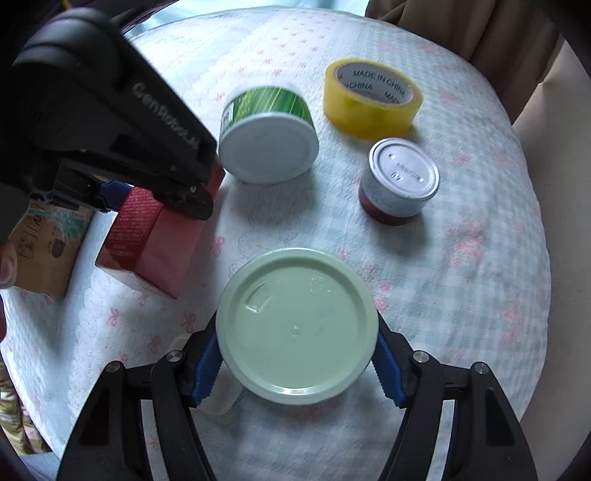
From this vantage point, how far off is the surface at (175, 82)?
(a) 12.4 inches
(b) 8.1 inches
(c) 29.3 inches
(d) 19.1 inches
b
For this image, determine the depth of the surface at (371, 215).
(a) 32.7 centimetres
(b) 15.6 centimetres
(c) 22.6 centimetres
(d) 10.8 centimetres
b
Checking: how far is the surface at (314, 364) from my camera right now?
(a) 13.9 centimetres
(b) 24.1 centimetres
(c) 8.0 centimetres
c
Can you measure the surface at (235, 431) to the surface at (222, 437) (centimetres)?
1.2 centimetres
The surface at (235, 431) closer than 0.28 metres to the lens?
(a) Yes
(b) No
a
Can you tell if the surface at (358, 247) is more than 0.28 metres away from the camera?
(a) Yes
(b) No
b
